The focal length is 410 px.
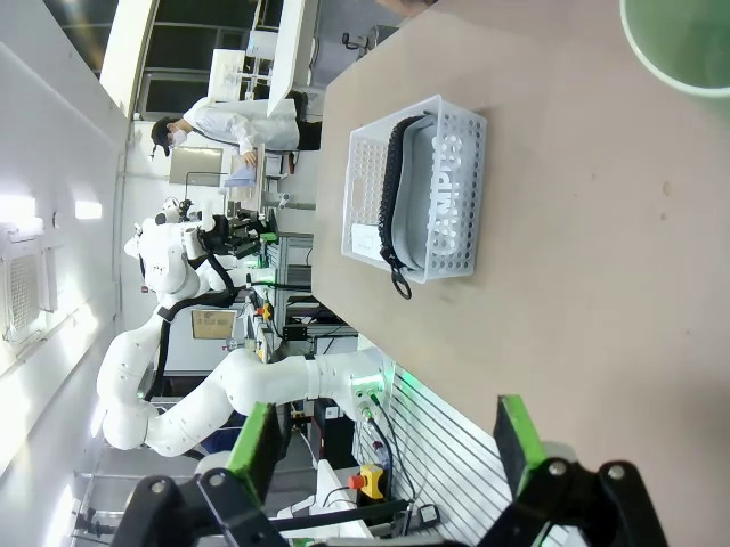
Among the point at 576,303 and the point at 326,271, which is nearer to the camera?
the point at 576,303

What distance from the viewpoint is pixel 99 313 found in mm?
4148

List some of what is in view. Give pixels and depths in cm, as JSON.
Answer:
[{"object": "cup", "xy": [684, 40], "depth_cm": 14.0}, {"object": "basket", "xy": [455, 189], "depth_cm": 44.6}]

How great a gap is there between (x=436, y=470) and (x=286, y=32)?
2021mm

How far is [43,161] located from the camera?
2.441 meters

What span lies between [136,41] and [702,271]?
6.304 metres

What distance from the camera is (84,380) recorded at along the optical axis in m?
3.555

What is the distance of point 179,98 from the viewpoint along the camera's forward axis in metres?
5.305

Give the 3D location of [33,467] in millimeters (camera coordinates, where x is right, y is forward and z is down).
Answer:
(-2452, 2101, 1364)

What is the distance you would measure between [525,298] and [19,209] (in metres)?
3.085

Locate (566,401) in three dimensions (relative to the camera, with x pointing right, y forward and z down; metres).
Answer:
(0.189, 0.346, 0.112)

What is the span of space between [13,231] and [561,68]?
300.4cm

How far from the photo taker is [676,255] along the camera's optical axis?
24.7 centimetres

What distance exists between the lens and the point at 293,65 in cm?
162.0

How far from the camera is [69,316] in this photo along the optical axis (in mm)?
3181

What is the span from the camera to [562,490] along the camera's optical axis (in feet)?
0.272

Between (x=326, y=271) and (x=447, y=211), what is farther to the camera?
(x=326, y=271)
